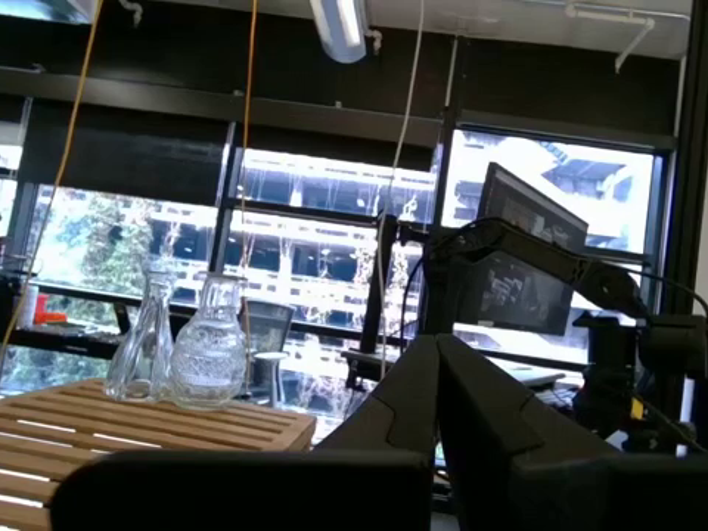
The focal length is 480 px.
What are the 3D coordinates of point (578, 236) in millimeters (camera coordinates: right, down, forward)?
(697, -89, 1431)

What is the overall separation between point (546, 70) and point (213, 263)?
268.5 cm

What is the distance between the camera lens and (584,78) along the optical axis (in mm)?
3242

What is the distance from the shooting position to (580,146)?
129.20 inches

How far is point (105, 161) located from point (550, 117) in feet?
10.20

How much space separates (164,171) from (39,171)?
850 millimetres

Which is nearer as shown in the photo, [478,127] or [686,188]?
[686,188]

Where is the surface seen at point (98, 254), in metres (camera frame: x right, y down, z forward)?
(-1.754, -0.075, 3.400)

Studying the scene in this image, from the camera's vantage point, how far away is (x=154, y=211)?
3396 mm

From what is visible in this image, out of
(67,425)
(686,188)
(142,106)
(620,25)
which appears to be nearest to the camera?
(67,425)

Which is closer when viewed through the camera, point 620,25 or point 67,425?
point 67,425

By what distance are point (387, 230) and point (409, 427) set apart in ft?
4.43

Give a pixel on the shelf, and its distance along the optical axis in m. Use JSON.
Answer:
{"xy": [105, 421], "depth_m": 0.400}

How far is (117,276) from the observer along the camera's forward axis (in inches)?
133.42

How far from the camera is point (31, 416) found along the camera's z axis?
1.268 feet

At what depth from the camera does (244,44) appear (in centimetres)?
338.2

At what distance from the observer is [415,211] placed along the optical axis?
3.30 metres

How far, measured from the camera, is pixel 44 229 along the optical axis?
336.9 centimetres
